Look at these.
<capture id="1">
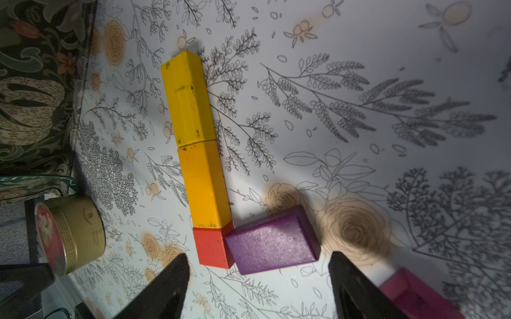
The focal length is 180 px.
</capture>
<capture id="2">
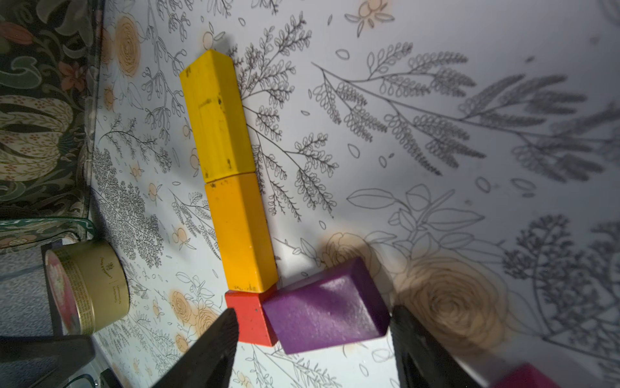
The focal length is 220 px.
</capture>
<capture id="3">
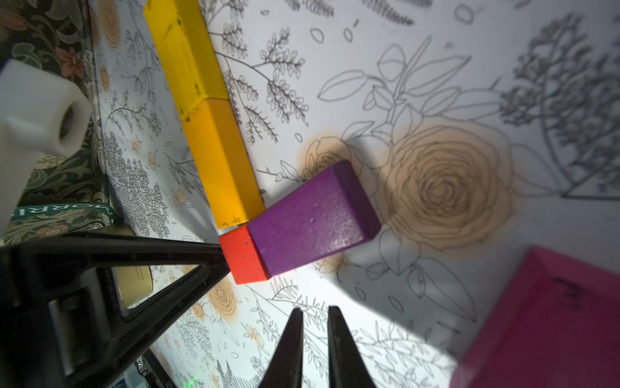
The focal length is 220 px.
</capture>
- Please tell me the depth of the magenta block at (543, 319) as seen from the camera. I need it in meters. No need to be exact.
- approximately 0.06 m
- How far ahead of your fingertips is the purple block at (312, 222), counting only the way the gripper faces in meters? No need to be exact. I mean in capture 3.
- approximately 0.01 m
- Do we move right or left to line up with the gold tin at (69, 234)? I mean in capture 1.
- left
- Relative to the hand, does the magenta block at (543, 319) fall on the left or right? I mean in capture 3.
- right
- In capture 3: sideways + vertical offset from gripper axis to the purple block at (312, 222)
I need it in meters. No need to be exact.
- 0.00 m left / 0.04 m up
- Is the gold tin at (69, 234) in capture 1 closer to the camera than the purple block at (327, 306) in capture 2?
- no
